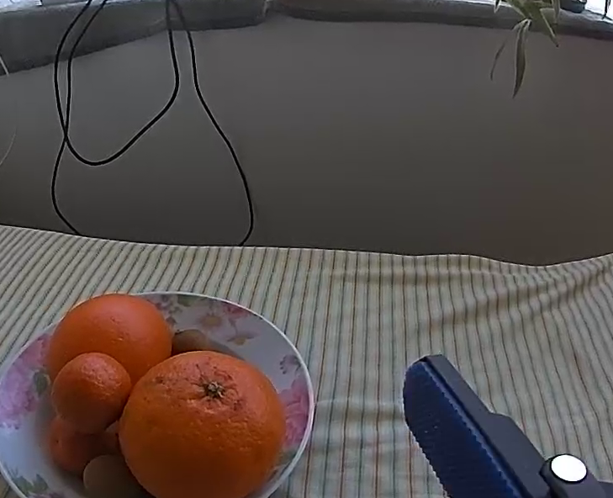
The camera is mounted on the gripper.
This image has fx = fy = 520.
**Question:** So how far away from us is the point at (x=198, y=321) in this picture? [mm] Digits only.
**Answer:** 323

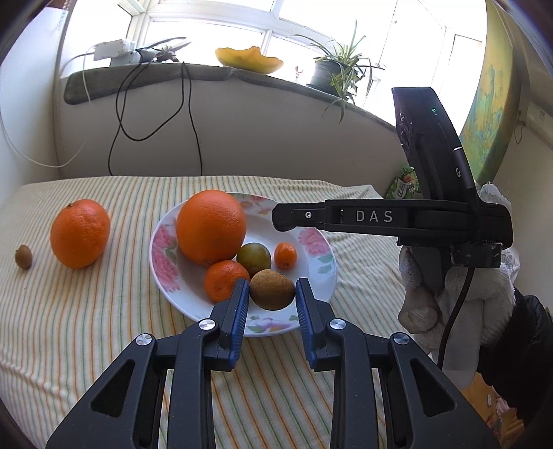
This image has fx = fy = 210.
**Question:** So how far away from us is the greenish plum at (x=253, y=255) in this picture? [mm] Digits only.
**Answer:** 185

